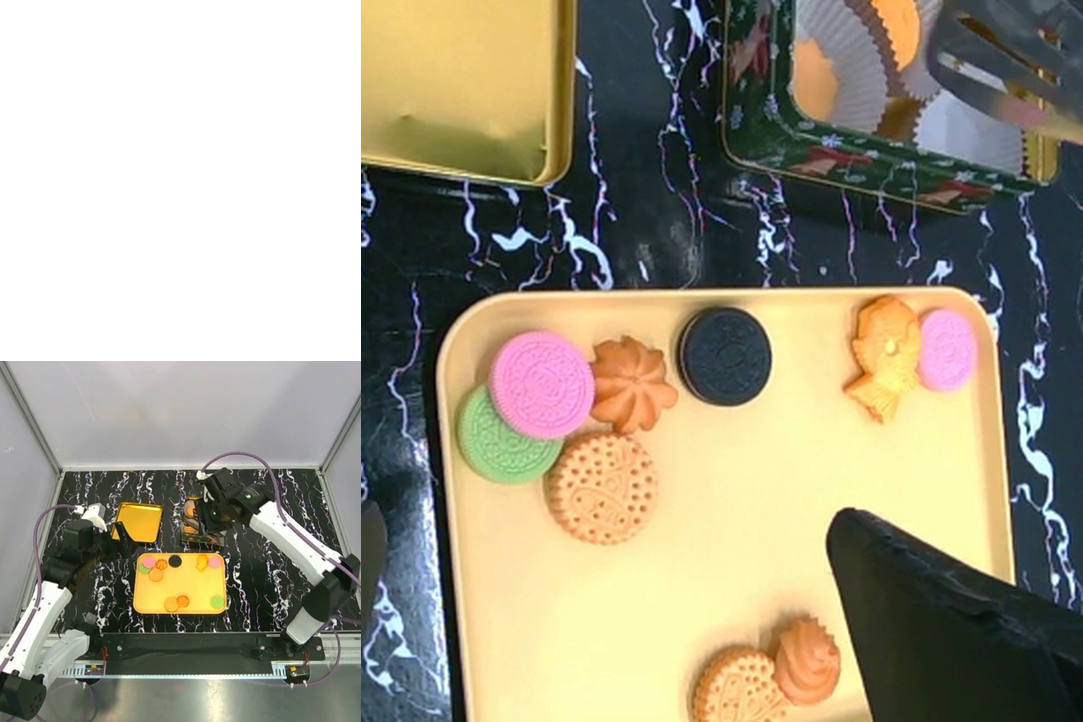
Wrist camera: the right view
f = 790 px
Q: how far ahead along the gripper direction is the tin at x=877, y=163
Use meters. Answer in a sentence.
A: Depth-wise, along the approach, the tin at x=877, y=163 lies in front of the fingers by 0.250 m.
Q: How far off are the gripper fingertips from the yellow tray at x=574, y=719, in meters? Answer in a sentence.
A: Measured from the fingertips, the yellow tray at x=574, y=719 is 0.216 m away.
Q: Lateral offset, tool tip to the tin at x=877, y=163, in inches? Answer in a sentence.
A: The lateral move that lines the hand up with the tin at x=877, y=163 is 4.8 in right.
